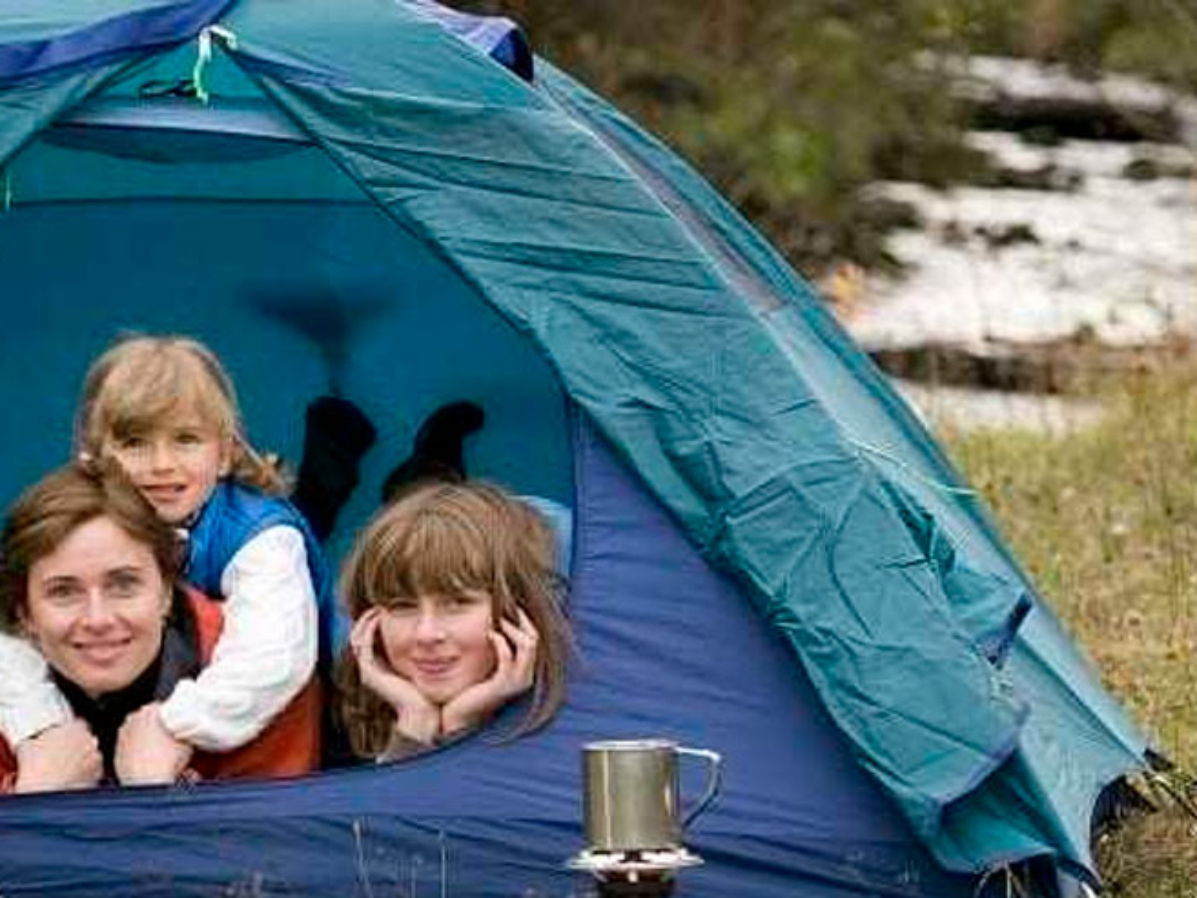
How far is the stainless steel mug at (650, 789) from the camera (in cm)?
800.8
